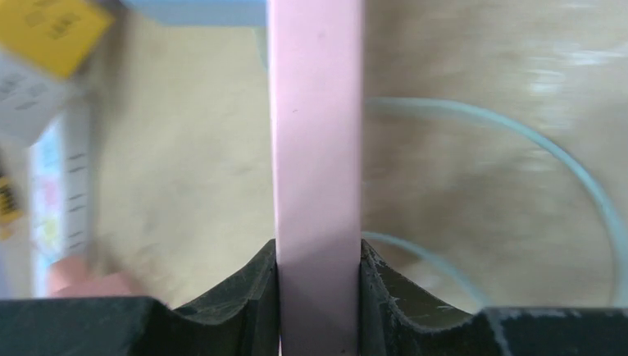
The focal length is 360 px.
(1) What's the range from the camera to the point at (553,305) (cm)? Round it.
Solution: 12
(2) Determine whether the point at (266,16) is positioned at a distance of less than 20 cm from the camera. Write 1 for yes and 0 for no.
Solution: 1
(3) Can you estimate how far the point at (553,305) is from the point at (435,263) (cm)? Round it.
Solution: 4
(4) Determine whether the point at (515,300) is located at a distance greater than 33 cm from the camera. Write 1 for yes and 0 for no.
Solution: 0
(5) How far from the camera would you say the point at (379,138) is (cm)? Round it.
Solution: 16
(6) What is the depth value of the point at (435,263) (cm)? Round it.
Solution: 15
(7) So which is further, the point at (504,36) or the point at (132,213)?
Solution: point at (132,213)
